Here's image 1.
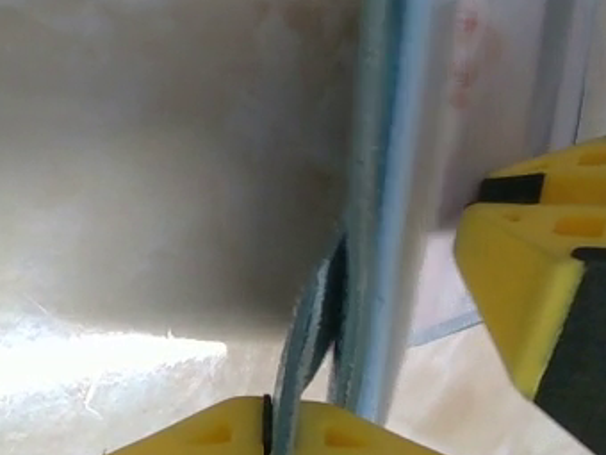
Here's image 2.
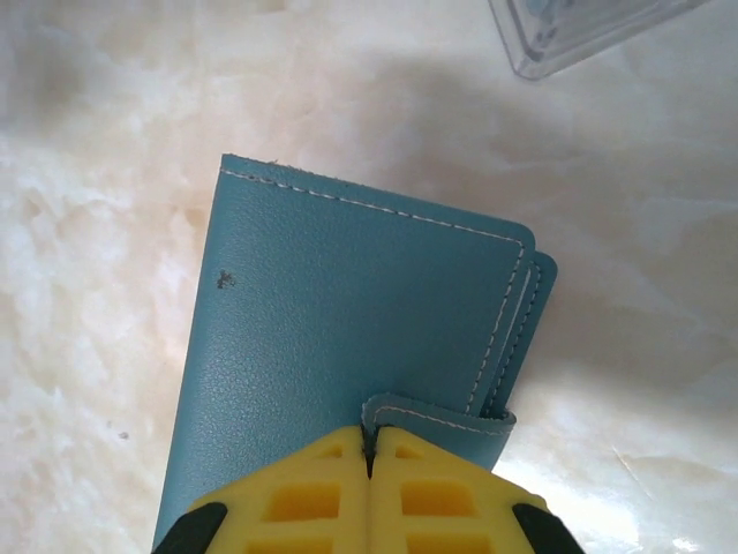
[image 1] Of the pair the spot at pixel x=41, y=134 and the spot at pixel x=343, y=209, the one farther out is the spot at pixel x=343, y=209.
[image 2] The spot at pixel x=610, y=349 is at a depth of 12 cm.
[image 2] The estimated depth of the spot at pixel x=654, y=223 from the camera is 11 cm.
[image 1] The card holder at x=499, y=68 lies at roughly 18 cm from the camera.
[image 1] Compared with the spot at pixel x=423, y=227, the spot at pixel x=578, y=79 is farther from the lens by 3 cm.
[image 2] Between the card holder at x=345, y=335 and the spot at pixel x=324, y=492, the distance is 3 cm.
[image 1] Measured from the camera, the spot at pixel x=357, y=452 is 8 cm away.
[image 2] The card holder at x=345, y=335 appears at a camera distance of 9 cm.
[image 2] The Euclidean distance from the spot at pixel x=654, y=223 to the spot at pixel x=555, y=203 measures 2 cm.
